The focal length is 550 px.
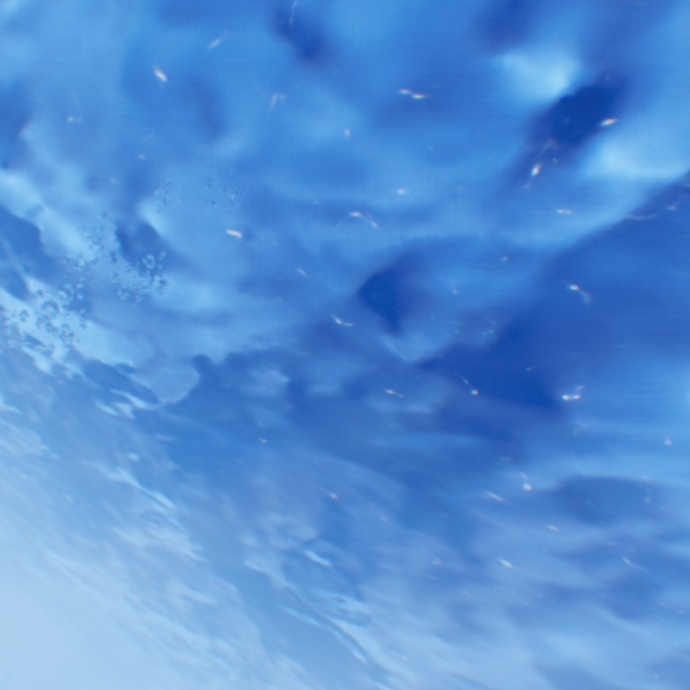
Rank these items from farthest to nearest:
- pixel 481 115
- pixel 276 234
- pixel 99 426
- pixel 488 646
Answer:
pixel 99 426
pixel 488 646
pixel 276 234
pixel 481 115

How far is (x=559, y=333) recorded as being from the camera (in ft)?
26.1

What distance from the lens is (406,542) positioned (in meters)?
12.8

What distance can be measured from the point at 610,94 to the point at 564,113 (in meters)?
0.44

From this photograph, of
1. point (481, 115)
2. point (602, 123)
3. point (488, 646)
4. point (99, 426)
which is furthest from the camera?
point (99, 426)

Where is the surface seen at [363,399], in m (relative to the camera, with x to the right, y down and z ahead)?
(0.30, 1.06, 10.51)

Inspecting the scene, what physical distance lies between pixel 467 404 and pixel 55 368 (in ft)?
42.0

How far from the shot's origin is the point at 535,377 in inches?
337

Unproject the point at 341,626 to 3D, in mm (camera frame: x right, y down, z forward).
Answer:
(-190, 9041, 17310)

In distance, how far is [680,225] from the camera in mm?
6567

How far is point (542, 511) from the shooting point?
33.4ft

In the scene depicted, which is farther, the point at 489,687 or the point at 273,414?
the point at 489,687

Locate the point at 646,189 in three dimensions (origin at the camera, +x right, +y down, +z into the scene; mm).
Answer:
(3234, -1676, 6489)

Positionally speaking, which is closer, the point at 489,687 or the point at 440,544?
the point at 440,544

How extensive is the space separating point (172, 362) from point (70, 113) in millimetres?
5718

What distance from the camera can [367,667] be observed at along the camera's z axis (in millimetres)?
18321

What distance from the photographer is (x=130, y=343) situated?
516 inches

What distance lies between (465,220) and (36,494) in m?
26.4

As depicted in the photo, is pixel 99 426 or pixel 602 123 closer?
pixel 602 123

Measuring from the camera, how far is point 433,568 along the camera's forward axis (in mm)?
12873

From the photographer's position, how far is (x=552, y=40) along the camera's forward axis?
602 cm

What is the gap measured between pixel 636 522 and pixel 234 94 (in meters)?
9.15

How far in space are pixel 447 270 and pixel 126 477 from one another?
1504 cm
